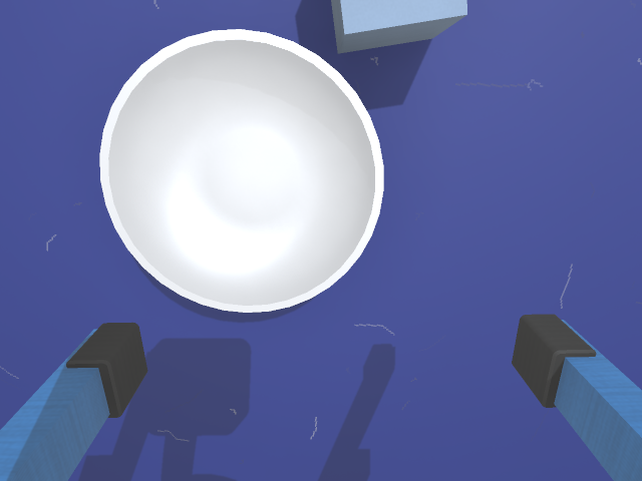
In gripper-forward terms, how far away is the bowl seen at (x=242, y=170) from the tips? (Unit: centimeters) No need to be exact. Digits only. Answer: 8
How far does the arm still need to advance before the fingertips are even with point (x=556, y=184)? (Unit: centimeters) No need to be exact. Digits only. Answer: 8
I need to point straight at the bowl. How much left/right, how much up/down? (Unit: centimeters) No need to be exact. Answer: 3 left, 3 up
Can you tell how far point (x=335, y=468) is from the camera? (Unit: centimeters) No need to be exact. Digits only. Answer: 21
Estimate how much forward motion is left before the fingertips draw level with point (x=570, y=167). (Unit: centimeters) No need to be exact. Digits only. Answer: 8
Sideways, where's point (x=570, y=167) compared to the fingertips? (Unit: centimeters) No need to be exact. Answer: 10 right
